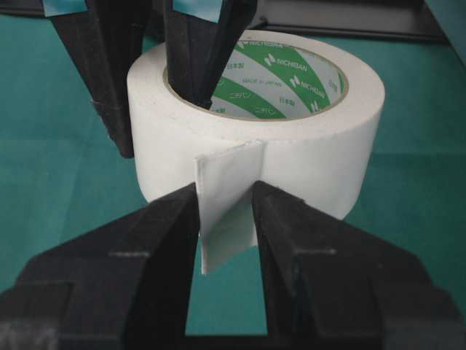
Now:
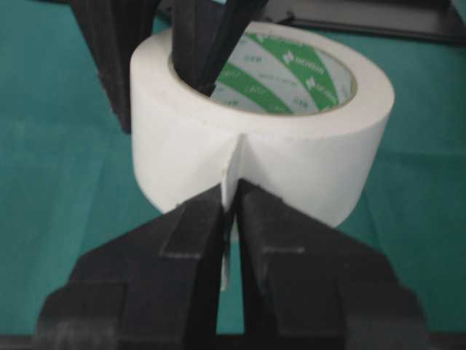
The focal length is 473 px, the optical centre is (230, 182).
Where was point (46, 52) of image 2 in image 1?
[21, 67]
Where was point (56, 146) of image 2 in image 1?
[34, 163]
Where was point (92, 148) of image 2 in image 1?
[71, 163]
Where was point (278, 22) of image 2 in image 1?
[252, 27]
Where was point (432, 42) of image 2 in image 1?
[407, 42]
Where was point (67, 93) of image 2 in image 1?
[44, 108]
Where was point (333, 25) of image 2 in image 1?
[309, 28]
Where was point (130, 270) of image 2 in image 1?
on the gripper
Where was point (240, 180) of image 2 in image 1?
moved
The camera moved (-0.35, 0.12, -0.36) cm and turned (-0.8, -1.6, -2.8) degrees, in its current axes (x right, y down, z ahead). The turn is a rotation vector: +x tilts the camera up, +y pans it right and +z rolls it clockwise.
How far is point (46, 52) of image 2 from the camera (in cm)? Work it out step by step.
Match in image 1: (21, 67)
Lens distortion: small
Corrected for the turn = (21, 67) rotated by (0.8, 1.6, 2.8) degrees = (42, 52)
Disparity in x = 42 - 46 = -4 px, too small to triangulate
Depth by eye ~ 55.4 cm
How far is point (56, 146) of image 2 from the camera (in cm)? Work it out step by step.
Match in image 1: (34, 163)
Lens distortion: small
Corrected for the turn = (34, 163) rotated by (0.8, 1.6, 2.8) degrees = (50, 147)
Disparity in x = 50 - 56 = -6 px, too small to triangulate
Depth by eye ~ 44.5 cm
